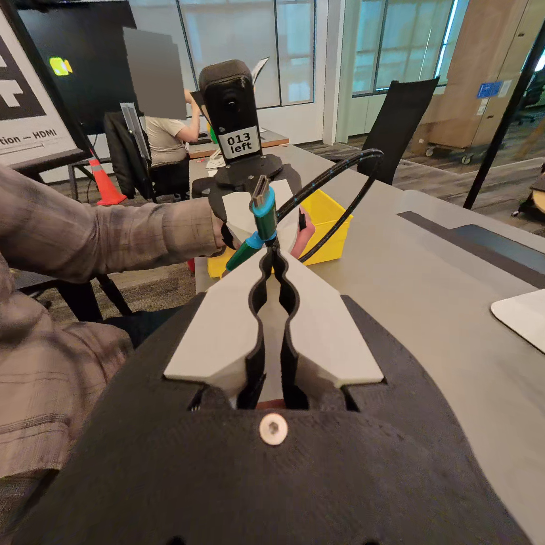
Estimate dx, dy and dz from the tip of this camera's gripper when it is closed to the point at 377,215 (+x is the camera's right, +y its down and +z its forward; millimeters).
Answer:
(304, -150, 512)

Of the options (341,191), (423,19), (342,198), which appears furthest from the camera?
(423,19)

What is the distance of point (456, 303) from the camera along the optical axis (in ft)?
1.26

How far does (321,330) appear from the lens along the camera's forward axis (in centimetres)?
7.9

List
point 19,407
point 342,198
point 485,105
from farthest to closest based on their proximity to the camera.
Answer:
point 485,105 > point 342,198 > point 19,407

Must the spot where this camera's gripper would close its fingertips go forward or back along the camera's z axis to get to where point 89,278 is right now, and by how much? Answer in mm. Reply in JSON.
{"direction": "forward", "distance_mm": 221}

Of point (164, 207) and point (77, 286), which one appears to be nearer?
point (164, 207)

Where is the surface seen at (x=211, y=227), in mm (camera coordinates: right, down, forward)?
(-89, -66, 333)

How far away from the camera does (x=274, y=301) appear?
42.6cm

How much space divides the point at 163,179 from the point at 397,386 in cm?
235.4

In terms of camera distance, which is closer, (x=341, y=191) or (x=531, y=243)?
(x=531, y=243)

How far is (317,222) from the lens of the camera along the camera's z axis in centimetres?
59.5

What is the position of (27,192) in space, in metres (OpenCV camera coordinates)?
(-0.295, -0.097, 0.275)

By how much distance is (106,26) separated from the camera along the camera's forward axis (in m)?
2.40

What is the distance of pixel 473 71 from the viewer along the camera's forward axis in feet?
8.67

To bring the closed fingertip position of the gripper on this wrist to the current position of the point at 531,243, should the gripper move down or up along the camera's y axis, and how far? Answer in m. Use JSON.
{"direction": "up", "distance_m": 0.048}

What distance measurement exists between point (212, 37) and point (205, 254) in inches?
201.89

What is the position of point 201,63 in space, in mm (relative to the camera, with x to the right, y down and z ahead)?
(-1200, -3519, 3843)

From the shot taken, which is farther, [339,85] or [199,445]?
[339,85]

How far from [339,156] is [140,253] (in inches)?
165.04

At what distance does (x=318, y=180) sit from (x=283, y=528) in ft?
0.48

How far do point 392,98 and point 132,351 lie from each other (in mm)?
1566

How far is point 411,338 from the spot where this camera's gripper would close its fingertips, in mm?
299

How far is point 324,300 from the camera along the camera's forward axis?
92mm

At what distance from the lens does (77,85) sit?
2.55m

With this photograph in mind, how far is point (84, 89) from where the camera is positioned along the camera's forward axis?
8.497 ft

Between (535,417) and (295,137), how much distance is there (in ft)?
18.13
